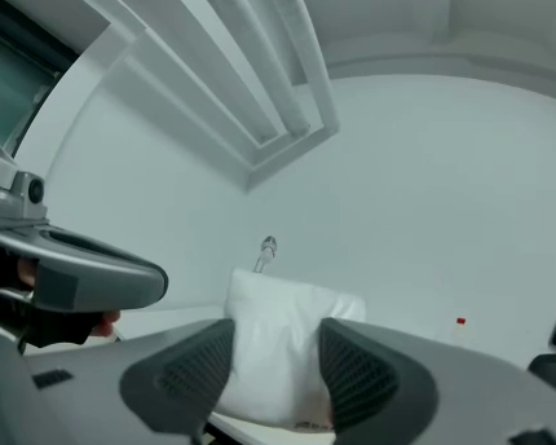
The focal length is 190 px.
What's the range from the camera to the spot at pixel (248, 123), in cm? Tell me briefly.
Looks like 115.0 cm.
Let me know the depth of the spot at pixel (371, 54). Give it in cm. Tell me briefly.
124.5 cm.
what depth is the spot at pixel (373, 198) at
Give it in cm. Tell me briefly.
About 86.6 cm from the camera.
Estimate how far from the lens the spot at pixel (431, 118) is. Give it in cm. Tell me briefly.
Depth: 82.8 cm.
